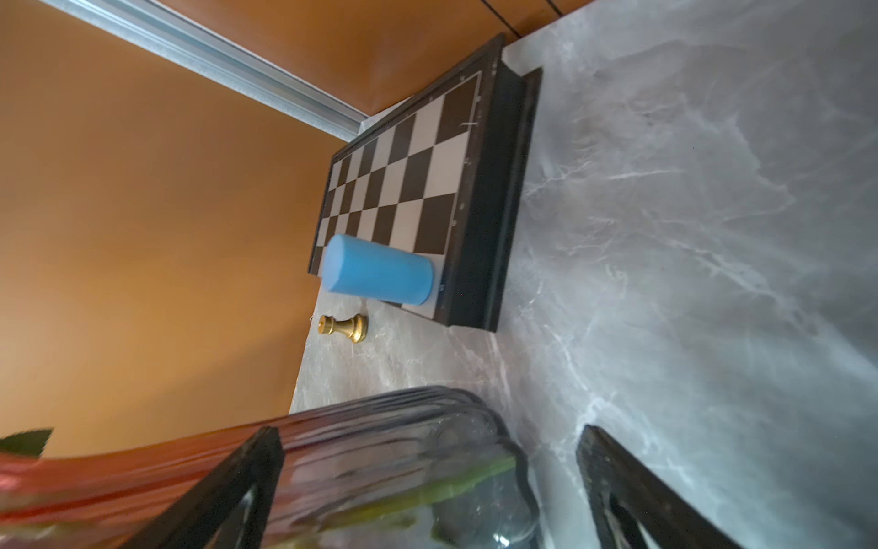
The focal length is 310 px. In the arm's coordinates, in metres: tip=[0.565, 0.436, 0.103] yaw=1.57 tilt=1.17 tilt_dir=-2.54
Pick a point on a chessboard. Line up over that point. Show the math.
Chessboard: pixel (425, 180)
Where the gripper would land: (572, 432)
Gap right in the image ≈ -0.056 m
Gap up in the image ≈ 0.144 m
Image right, in the arm's axes = (cos(yaw), sin(yaw)) = (cos(1.57), sin(1.57)) = (0.001, 1.000)
Image up, in the arm's axes = (-sin(yaw), cos(yaw)) = (-1.000, 0.001)
Move = gap right × image right + gap up × image up = -0.056 × (0.001, 1.000) + 0.144 × (-1.000, 0.001) = (-0.144, -0.056) m
Target = tip + move = (0.565, 0.436) + (-0.144, -0.056) = (0.421, 0.380) m
Distance to move = √((-0.144)² + (-0.056)²) = 0.155 m
Lined up already (within 0.02 m)? 0.155 ≥ 0.02, so no
